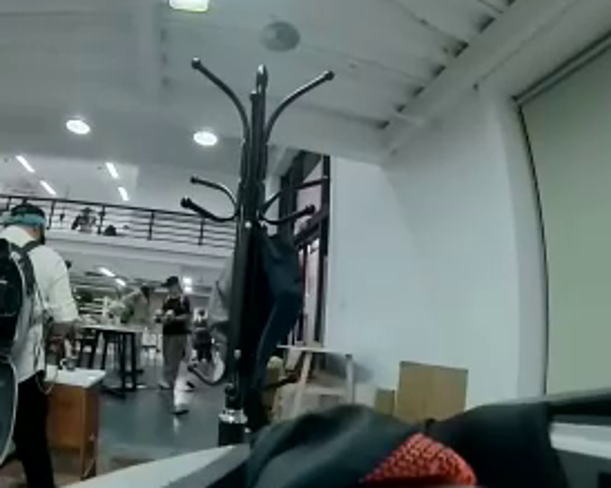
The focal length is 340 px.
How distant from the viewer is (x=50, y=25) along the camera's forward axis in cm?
163.6

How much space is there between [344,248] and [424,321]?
1.528m

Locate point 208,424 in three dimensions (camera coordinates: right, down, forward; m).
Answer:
(-0.826, 1.585, 2.609)

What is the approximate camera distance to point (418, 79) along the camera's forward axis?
92.17 inches

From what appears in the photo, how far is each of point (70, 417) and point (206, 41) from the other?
8.111ft

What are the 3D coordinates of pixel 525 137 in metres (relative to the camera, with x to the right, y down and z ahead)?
(1.354, -0.673, 1.914)

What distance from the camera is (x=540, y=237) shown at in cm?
174.1

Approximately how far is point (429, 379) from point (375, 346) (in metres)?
0.733

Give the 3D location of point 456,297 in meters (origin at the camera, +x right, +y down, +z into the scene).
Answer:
(0.946, 0.319, 2.040)

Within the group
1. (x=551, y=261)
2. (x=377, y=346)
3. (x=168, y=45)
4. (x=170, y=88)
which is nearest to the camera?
(x=551, y=261)

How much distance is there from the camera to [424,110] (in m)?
2.430

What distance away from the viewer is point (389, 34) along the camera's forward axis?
6.459 ft

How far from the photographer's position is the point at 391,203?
9.561 ft

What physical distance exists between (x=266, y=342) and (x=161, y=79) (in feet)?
7.918

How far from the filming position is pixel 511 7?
5.340 feet

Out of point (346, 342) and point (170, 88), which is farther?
point (346, 342)

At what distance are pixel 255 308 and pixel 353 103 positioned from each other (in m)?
2.456

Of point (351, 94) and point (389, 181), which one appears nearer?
point (351, 94)

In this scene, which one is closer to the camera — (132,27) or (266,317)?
(266,317)

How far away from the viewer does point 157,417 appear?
2598 millimetres

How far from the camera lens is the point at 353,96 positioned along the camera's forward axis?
8.483 feet

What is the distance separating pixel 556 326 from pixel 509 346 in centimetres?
29.4

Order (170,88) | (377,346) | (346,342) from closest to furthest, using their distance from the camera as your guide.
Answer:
(170,88), (377,346), (346,342)
